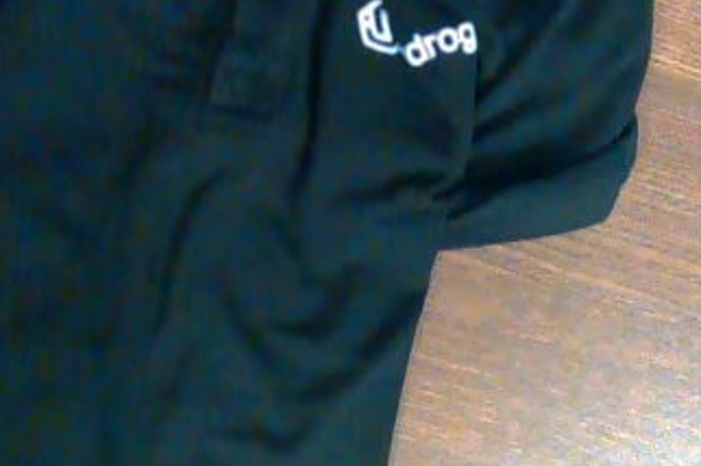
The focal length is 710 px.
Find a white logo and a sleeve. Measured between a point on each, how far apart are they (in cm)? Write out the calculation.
White logo: pixel (451, 40), depth ≈ 28.0 cm
Sleeve: pixel (564, 59), depth ≈ 28.5 cm
Gap across the image ≈ 4.6 cm
Depth gap = 28.5 - 28.0 = 0.5 cm
Straight-line distance = √(gap across the image² + depth gap²) = √(4.6² + 0.5²) = 4.6 cm
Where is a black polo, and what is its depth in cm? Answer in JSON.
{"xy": [220, 83], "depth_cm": 27.6}
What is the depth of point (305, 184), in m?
0.281
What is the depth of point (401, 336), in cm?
30.0
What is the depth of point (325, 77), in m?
0.280
